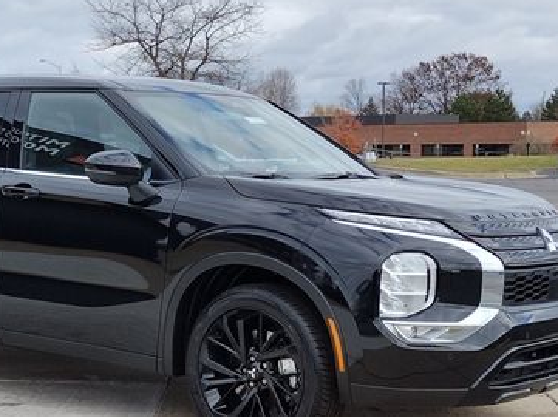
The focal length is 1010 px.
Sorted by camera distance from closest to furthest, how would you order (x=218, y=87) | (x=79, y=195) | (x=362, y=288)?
(x=362, y=288), (x=79, y=195), (x=218, y=87)

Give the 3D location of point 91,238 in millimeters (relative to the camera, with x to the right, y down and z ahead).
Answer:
(-981, 157, 5224)

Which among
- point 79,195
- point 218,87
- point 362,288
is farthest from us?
point 218,87

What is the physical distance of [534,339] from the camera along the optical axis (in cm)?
464

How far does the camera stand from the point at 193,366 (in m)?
4.95

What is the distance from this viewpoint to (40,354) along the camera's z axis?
23.0 ft

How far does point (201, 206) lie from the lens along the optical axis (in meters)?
4.94

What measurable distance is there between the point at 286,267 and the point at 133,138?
47.6 inches

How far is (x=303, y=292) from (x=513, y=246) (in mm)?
980

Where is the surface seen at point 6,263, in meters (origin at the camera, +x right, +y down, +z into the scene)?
(-1.52, 0.31, 5.53)

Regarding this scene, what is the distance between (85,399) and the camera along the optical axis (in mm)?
5798

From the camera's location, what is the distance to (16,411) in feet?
18.0

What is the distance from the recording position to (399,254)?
4.48 m

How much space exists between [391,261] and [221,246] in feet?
2.80

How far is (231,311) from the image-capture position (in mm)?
4839

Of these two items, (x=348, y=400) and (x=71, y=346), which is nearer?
(x=348, y=400)

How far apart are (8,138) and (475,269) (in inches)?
110

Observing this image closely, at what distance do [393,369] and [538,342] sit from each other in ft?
2.34

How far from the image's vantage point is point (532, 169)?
55.9 meters

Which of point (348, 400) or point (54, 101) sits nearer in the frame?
point (348, 400)

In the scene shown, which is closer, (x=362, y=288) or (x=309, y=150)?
(x=362, y=288)

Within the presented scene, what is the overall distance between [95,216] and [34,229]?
43 cm

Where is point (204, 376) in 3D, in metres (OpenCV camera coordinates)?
(-0.37, 0.83, 4.94)
